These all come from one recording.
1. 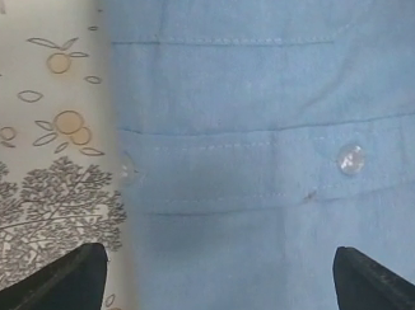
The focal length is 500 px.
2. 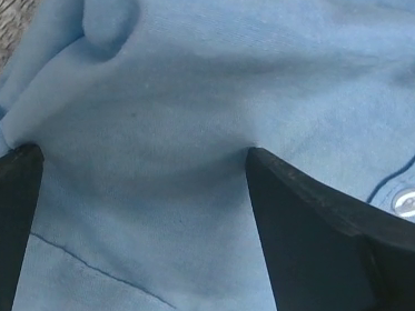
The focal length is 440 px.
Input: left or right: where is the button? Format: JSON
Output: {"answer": "right"}
